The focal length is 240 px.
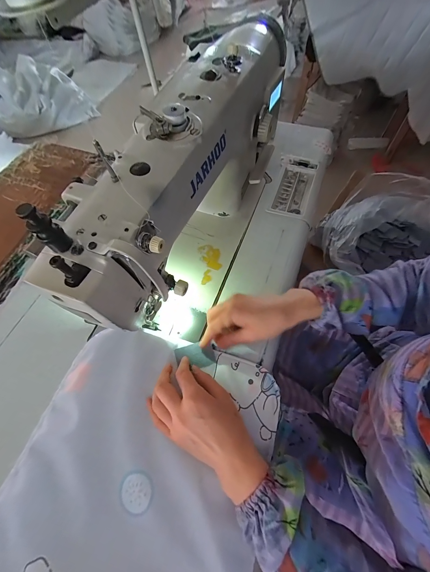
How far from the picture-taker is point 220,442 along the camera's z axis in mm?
277

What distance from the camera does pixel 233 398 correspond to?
0.334 metres

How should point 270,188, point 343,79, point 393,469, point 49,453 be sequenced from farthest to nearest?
1. point 343,79
2. point 270,188
3. point 49,453
4. point 393,469

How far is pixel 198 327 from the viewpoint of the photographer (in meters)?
0.400

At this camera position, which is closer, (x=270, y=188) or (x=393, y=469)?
(x=393, y=469)

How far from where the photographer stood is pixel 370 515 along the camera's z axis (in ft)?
1.128

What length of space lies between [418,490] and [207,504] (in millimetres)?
226

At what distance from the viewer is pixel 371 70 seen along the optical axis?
3.739 feet

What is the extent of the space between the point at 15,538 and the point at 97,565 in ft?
0.352

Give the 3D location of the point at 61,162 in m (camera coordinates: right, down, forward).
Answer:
(-0.384, -0.310, 0.609)

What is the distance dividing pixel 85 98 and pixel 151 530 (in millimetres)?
2819

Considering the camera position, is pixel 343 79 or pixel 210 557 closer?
pixel 210 557

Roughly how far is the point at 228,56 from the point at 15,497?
2.074 ft

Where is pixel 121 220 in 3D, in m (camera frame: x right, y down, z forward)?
(-0.086, -0.059, 0.220)

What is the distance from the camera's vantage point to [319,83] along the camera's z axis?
4.226ft

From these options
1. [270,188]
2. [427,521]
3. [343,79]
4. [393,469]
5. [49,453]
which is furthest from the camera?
[343,79]

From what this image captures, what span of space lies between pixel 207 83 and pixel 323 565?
57.0 centimetres

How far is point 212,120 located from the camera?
0.966 feet

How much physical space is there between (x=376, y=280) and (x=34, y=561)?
55.7 centimetres

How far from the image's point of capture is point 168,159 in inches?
10.16

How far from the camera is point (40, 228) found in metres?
0.187

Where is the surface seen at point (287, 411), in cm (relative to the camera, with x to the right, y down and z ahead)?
(15.2, 26.5, 48.6)
